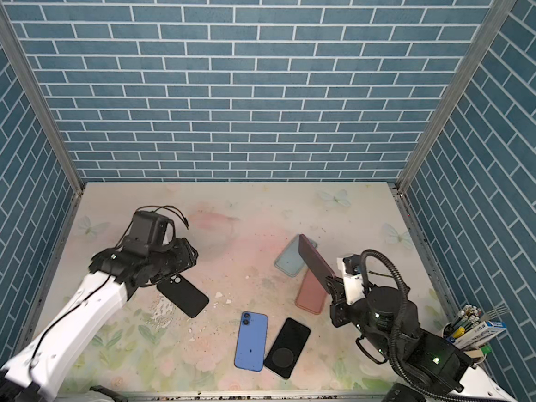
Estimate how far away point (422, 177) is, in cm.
116.1
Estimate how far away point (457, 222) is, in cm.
98.3
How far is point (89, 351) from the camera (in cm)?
86.1
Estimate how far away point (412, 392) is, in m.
0.671
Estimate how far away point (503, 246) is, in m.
0.823
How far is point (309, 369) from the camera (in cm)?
83.6
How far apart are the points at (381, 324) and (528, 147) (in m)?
0.570
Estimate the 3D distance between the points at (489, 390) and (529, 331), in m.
0.389
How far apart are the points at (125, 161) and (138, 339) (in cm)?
60.3
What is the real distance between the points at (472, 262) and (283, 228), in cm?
52.7
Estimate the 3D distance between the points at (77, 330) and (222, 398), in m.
0.498
